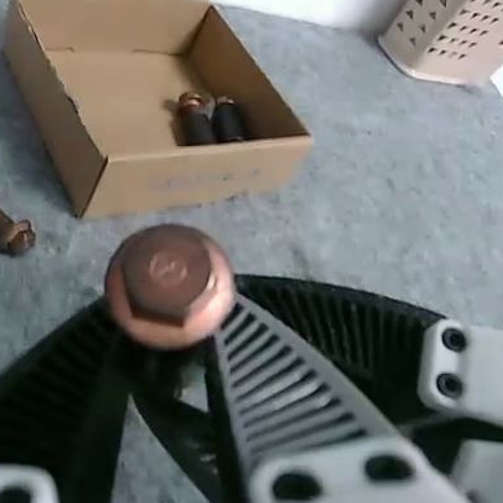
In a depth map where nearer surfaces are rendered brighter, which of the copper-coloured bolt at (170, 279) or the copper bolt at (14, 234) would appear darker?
the copper bolt
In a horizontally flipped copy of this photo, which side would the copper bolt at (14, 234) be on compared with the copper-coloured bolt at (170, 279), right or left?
right
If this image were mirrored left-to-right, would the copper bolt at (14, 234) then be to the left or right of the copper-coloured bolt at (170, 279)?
right
